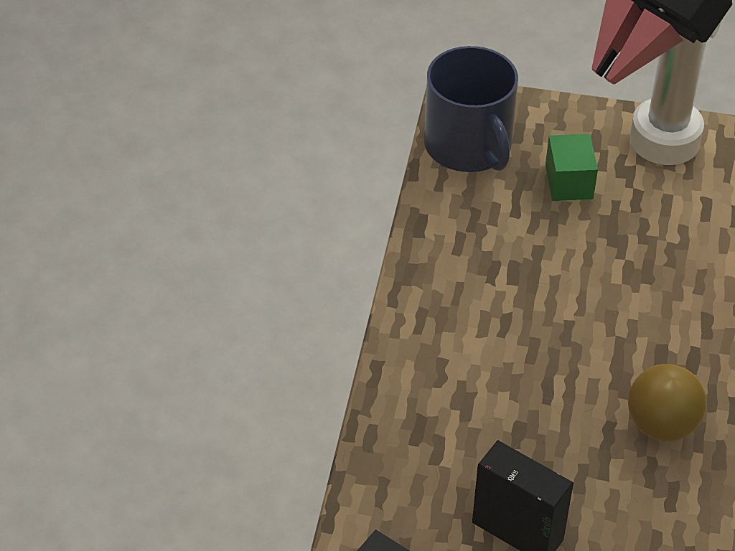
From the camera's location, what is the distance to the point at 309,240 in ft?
8.65

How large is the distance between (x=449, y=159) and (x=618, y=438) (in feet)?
1.18

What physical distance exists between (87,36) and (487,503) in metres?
1.78

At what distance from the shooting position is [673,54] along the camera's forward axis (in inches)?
63.25

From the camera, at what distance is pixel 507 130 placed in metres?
1.67

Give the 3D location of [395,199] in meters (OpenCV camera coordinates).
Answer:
(0.044, -0.122, 2.699)

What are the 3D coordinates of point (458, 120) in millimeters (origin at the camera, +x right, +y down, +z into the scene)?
(88, -151, 1638)

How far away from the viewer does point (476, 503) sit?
139.0 cm

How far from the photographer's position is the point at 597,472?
145.0 centimetres

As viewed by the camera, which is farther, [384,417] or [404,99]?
[404,99]

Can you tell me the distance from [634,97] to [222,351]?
86.6 centimetres

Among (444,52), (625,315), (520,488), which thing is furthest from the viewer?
(444,52)

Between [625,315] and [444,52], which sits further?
[444,52]

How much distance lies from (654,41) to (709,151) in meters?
0.47

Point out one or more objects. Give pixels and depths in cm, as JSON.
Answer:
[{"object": "ball", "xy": [667, 402], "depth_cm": 142.5}, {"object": "mug", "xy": [467, 125], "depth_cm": 164.1}]

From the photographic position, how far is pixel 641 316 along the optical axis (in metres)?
1.57

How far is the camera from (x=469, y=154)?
167.0 cm

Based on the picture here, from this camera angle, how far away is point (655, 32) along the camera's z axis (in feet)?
4.11
